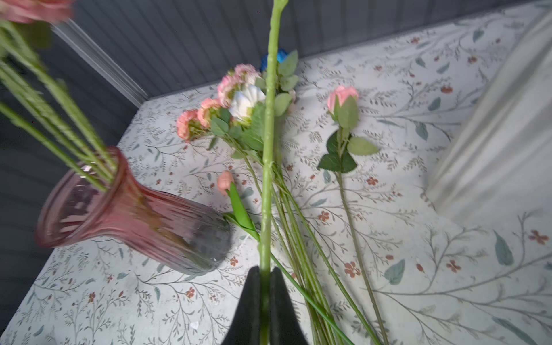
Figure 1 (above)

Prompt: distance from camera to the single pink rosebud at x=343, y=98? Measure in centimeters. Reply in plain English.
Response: The camera is 34.6 cm from the single pink rosebud at x=343, y=98.

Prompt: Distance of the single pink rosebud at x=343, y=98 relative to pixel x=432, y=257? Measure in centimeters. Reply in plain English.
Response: Roughly 25.3 cm.

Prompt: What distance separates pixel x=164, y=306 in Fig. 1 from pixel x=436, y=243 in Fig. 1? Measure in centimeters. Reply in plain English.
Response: Roughly 41.5 cm.

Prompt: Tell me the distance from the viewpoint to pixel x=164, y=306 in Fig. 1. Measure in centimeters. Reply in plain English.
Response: I'd say 32.8 cm.

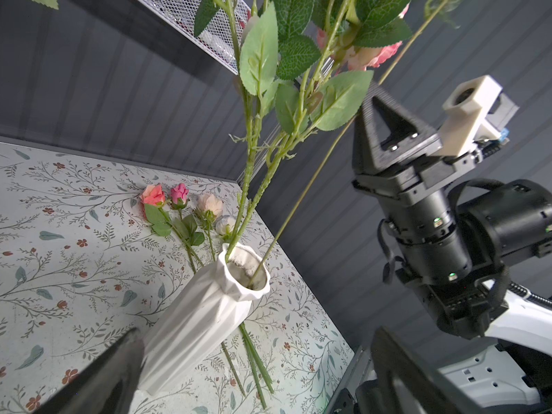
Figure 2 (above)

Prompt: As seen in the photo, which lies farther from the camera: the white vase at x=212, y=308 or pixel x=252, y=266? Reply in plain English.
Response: Pixel x=252, y=266, by depth.

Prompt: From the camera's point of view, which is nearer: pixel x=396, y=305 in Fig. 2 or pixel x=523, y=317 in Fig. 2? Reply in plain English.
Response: Pixel x=523, y=317 in Fig. 2, by the look of it.

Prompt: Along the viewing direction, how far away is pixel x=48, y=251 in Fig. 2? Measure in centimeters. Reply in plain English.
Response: It's roughly 34.3 cm from the lens.

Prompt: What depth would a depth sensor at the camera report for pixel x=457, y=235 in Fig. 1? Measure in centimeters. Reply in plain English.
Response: Close to 23.4 cm.

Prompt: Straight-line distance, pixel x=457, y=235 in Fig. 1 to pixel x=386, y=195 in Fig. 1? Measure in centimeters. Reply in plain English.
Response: Roughly 8.4 cm.

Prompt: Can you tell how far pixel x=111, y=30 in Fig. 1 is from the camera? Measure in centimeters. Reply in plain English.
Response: 58.7 cm or so.

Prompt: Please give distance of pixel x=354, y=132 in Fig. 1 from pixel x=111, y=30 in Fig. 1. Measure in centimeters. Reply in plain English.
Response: My estimate is 74.9 cm.

